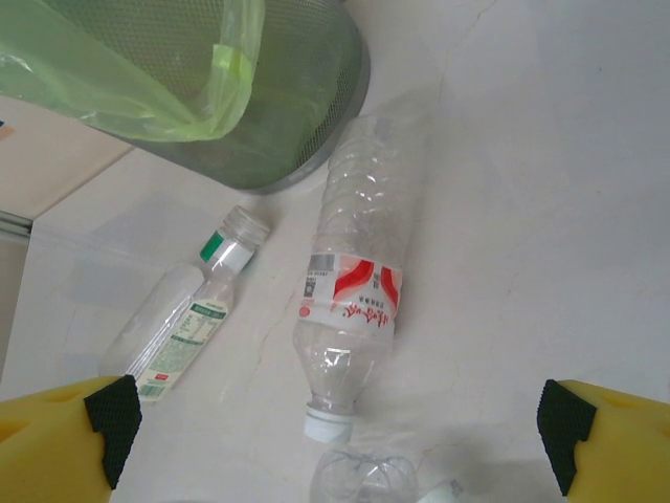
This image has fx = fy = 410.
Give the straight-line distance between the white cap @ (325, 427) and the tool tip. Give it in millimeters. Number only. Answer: 183
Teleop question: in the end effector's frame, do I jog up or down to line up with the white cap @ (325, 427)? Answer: down
